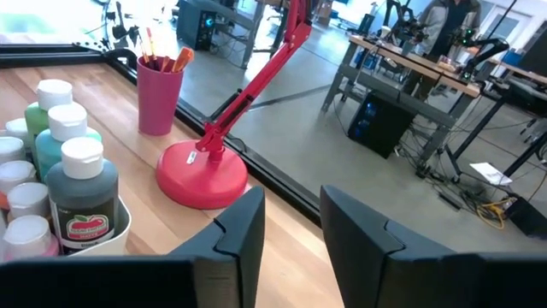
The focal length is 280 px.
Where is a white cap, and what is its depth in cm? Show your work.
Pixel: (82, 149)
Edge pixels: (82, 137), (82, 179)
Apparent size = 179 − 137 = 42 px
Actual size ≈ 3.3 cm
Distance = focal length × actual size ÷ apparent size = 280 × 3.3 ÷ 42 = 22.0 cm
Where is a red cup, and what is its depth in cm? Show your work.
Pixel: (158, 85)
Edge pixels: (138, 96), (178, 96)
Apparent size = 178 − 138 = 40 px
Actual size ≈ 6.6 cm
Distance = focal length × actual size ÷ apparent size = 280 × 6.6 ÷ 40 = 46.2 cm
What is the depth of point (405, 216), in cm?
198.8
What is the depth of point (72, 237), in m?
0.231
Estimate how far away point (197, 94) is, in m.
2.575
